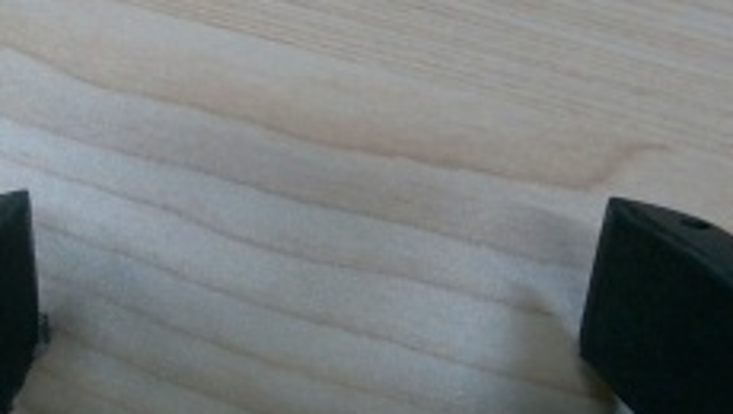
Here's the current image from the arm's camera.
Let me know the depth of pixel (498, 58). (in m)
0.13 meters.
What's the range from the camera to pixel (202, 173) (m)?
0.11 meters.
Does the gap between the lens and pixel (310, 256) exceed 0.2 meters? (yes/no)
No.
